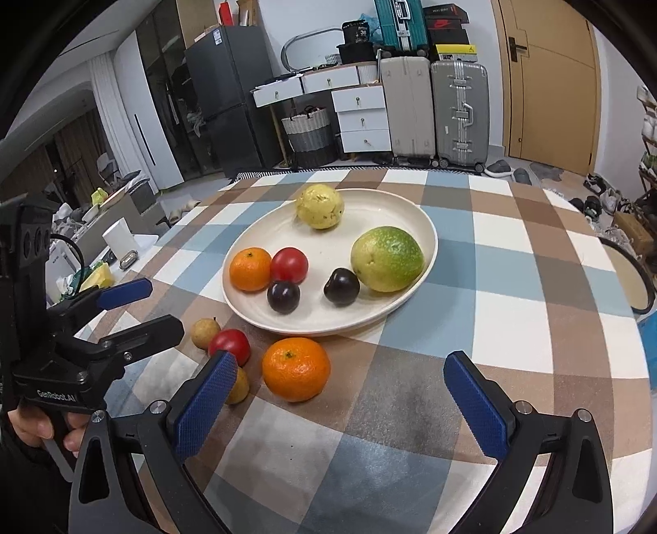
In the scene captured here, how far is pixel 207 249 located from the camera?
1.060 ft

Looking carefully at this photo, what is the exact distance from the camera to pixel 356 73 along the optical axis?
1287 mm

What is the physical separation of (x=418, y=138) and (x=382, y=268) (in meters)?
1.731

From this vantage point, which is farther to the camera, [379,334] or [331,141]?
[331,141]

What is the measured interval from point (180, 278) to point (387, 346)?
0.276 m

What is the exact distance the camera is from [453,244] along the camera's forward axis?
236mm

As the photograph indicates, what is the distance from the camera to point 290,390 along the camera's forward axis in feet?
0.445

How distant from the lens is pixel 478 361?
0.486ft

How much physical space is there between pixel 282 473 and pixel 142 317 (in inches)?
10.27

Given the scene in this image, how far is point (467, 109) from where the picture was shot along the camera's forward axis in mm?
1152

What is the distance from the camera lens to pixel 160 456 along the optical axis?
41 millimetres

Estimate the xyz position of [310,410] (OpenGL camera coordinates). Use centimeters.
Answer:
(-2.0, -8.2, -14.8)

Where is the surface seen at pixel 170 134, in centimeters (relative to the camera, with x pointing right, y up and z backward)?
(-198.9, 174.4, -205.8)

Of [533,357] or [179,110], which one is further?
[179,110]

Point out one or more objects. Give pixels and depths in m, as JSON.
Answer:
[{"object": "table", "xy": [513, 288], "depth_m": 0.183}, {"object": "plate", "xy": [427, 230], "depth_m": 0.221}]

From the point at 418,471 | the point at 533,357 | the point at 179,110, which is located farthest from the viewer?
the point at 179,110

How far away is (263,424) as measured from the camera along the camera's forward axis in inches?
5.71

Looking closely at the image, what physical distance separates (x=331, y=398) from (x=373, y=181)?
0.327 m
